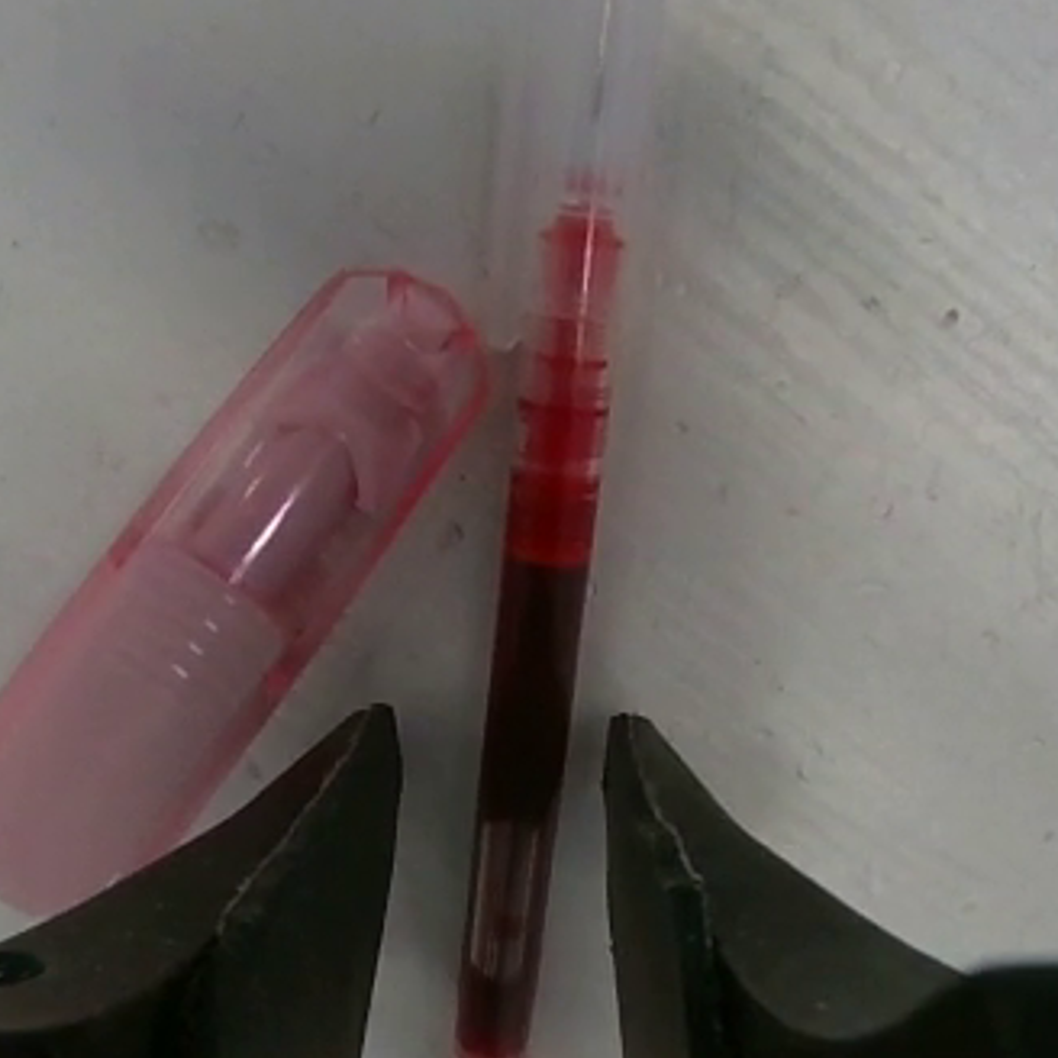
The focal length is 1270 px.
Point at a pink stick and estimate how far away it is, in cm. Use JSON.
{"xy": [214, 588], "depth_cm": 13.6}
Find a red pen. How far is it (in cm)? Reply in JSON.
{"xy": [537, 620], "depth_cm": 13.9}
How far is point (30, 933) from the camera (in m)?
0.085
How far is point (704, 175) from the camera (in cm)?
13.0
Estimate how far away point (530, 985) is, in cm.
15.5
